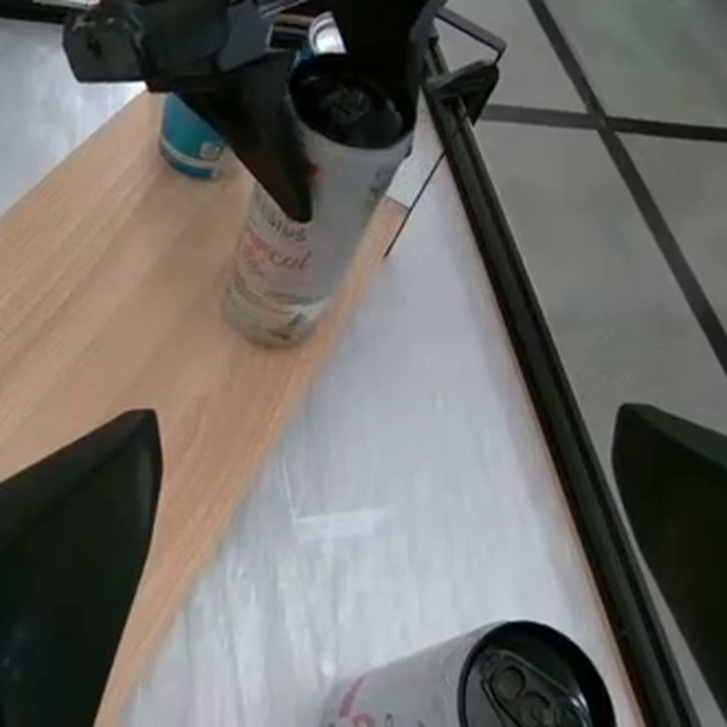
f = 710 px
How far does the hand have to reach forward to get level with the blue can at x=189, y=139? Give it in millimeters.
Approx. 331 millimeters.

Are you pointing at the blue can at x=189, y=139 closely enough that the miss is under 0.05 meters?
Nope.

